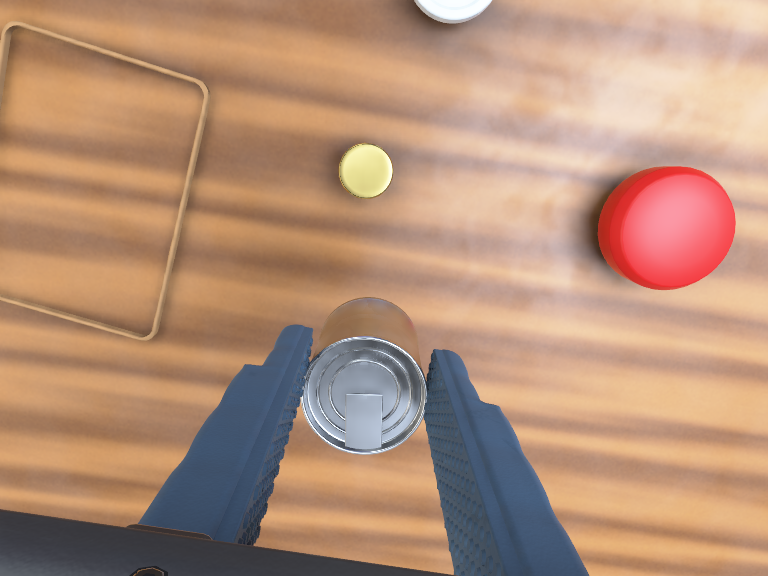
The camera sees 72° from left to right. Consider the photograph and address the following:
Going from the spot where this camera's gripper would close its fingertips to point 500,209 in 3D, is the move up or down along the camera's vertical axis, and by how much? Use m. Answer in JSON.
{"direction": "up", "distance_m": 0.083}

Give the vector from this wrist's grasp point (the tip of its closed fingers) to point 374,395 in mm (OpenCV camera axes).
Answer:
(2, 10, -7)

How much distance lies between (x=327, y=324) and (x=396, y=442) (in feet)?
0.211

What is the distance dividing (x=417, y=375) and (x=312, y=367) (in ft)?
0.129

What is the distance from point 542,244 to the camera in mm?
360

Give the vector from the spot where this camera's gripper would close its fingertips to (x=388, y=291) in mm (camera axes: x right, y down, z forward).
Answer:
(9, -28, 162)

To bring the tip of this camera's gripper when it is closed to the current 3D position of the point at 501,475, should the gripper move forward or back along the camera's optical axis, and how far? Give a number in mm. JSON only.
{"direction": "back", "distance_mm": 85}

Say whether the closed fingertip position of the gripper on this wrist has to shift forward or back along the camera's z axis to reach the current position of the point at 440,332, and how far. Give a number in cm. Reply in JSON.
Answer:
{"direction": "forward", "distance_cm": 16.8}

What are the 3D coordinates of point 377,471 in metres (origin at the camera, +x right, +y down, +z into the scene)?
(-0.005, 0.138, 0.399)

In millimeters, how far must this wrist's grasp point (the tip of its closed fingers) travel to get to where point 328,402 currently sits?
20

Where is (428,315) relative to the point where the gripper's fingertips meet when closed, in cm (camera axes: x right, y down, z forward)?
(3.7, -1.1, 16.5)

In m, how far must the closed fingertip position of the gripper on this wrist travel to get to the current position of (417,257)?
0.167

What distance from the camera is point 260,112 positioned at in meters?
0.341

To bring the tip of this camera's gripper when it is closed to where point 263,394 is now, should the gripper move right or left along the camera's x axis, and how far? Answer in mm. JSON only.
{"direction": "left", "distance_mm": 25}

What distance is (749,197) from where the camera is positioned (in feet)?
1.159

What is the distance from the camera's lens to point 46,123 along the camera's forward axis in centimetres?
34.2

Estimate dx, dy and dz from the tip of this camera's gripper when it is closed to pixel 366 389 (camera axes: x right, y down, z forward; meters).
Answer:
(-0.001, 0.008, -0.005)

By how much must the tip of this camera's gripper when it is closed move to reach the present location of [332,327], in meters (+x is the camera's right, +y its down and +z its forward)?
(-0.015, -0.014, 0.016)

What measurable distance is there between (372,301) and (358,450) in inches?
2.76

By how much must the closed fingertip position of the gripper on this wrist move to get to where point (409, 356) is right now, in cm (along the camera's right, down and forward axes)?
(1.5, -0.6, -1.2)
